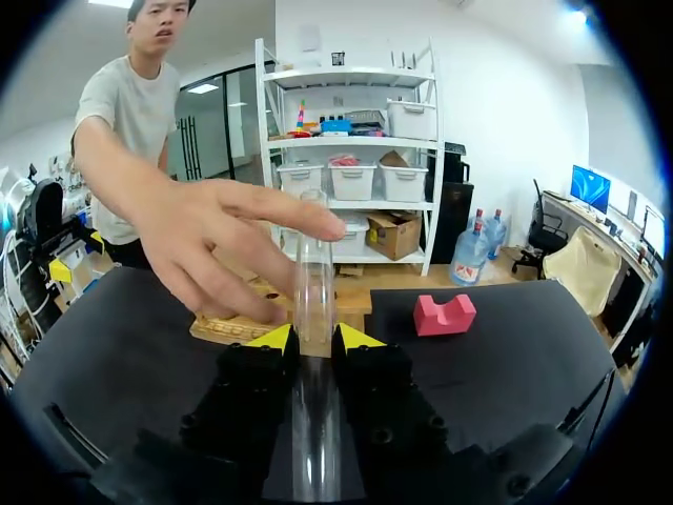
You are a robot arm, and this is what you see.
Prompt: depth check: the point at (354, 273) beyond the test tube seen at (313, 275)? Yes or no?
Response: yes

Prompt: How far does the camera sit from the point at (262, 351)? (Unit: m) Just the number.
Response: 0.08

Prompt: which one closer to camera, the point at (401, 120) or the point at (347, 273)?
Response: point at (401, 120)

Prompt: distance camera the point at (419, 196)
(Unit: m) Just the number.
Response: 1.33

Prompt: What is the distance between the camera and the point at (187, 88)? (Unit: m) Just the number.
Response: 2.56

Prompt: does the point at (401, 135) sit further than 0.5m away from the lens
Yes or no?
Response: yes

